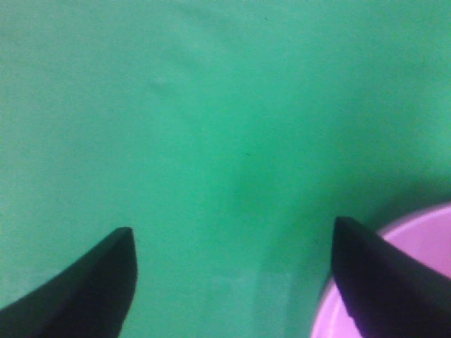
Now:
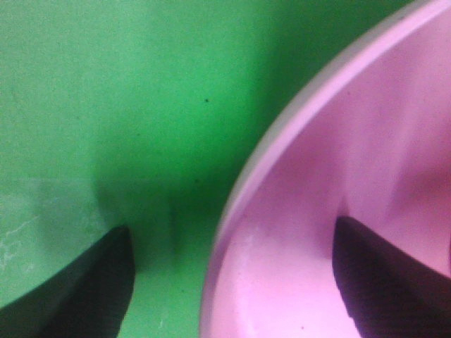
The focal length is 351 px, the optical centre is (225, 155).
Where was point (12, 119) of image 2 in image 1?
[229, 250]
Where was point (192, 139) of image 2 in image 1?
[298, 266]
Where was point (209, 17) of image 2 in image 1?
[310, 218]
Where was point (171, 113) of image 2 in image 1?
[291, 254]
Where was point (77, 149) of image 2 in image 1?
[250, 265]
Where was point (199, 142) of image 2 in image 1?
[301, 268]
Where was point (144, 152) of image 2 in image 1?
[277, 269]
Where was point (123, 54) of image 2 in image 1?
[275, 229]
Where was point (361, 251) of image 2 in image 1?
on the gripper
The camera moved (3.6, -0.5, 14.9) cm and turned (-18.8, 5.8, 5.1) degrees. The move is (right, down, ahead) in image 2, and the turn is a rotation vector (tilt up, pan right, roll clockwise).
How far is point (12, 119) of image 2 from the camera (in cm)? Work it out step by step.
Match in image 1: (229, 250)
Lens distortion: small
Corrected for the turn = (229, 250) rotated by (18.8, -5.8, -5.1) degrees = (197, 134)
Disparity in x = 197 - 12 = 185 px
Pixels from centre = 197 - 225 = -28 px
Depth = (focal length * move right - pixels from centre * move ahead) / disparity = (351 * 3.6 - (-28) * 14.9) / 185 = (1263.6 - (-417.2)) / 185 = 1680.8 / 185 = 9.1 cm
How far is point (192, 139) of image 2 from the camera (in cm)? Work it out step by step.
Match in image 1: (298, 266)
Lens distortion: small
Corrected for the turn = (298, 266) rotated by (18.8, -5.8, -5.1) degrees = (263, 142)
Disparity in x = 263 - 192 = 71 px
Pixels from centre = 263 - 225 = 38 px
Depth = (focal length * move right - pixels from centre * move ahead) / disparity = (351 * 3.6 - 38 * 14.9) / 71 = (1263.6 - 566.2) / 71 = 697.4 / 71 = 9.8 cm
